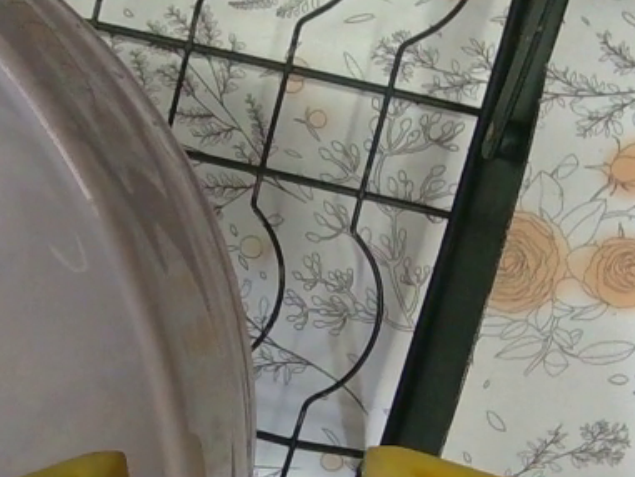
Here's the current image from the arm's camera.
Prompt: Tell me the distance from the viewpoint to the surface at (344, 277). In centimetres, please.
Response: It's roughly 25.3 cm from the lens.

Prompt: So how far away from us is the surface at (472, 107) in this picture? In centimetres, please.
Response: 24.5 cm from the camera.

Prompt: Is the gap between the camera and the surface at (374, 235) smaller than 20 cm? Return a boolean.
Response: False

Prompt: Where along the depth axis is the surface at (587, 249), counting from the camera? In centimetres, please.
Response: Its depth is about 25.3 cm.

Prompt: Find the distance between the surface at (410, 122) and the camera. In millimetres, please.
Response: Maybe 249 mm.

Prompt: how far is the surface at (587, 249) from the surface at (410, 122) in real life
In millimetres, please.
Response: My estimate is 80 mm.

